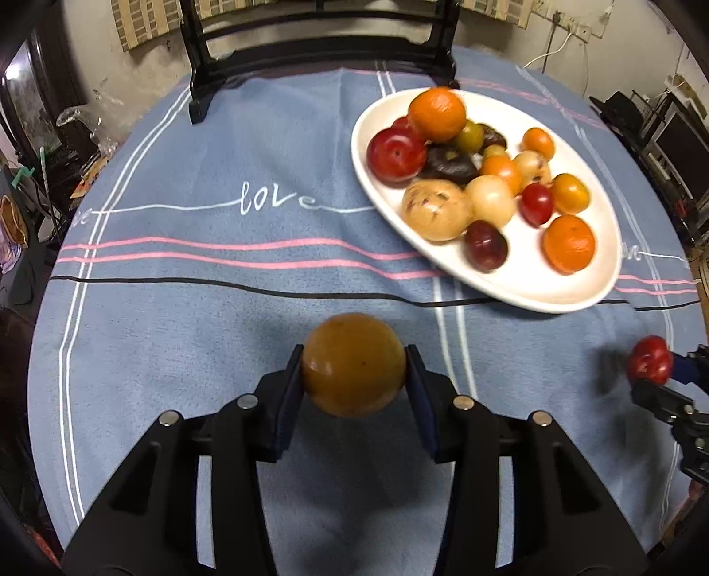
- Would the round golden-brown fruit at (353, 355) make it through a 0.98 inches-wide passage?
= nope
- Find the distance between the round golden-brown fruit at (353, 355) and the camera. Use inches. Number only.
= 3.9
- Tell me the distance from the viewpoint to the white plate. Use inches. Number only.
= 6.4
